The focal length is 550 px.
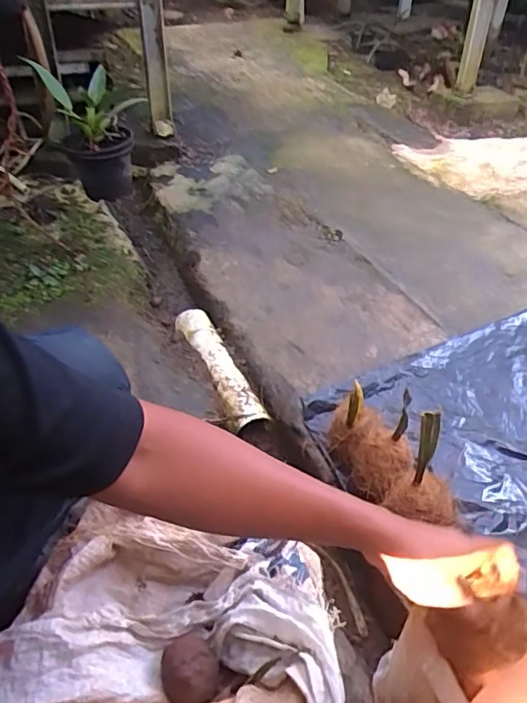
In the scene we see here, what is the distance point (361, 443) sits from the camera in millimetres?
925

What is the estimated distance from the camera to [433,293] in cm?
137.0

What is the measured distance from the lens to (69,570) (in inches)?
27.48

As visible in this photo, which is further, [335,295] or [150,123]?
[150,123]

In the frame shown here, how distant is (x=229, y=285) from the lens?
1401 millimetres

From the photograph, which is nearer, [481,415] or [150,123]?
[481,415]

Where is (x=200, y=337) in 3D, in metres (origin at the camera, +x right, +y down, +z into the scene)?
(-0.146, -0.033, 1.282)

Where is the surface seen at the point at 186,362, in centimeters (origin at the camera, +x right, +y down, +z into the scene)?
(-17.1, 2.4, 122.9)

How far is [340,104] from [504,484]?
202.8 centimetres

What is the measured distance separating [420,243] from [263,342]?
605 millimetres

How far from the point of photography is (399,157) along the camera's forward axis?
205.3 centimetres

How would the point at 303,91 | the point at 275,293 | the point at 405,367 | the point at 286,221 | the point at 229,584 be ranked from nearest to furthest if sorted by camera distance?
the point at 229,584 < the point at 405,367 < the point at 275,293 < the point at 286,221 < the point at 303,91

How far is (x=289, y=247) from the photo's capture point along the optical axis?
5.177ft

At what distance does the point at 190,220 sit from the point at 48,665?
1.238 m

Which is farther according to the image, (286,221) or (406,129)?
(406,129)

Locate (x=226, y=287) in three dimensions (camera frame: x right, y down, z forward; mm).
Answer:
(-93, -163, 1398)

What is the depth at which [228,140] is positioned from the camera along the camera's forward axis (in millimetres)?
2155

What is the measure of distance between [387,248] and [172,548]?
104.7 cm

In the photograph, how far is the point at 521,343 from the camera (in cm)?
123.2

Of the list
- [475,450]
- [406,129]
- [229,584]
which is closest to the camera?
[229,584]

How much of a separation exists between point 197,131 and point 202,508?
2.081 meters

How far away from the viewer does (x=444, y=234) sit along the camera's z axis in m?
1.626

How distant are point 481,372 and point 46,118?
157.3cm
